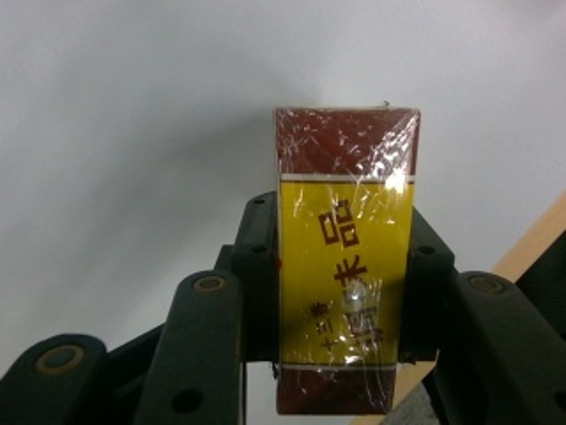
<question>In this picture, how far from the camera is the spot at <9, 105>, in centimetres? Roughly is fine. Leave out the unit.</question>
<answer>18</answer>
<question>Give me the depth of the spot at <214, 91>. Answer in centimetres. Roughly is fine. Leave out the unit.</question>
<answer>19</answer>
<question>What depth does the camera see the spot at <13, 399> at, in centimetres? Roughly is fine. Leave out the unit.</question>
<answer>5</answer>
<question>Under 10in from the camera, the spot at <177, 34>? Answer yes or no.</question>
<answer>Yes</answer>
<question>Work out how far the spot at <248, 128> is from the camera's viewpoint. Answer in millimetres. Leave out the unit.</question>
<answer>196</answer>
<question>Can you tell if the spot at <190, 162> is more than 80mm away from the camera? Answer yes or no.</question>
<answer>Yes</answer>
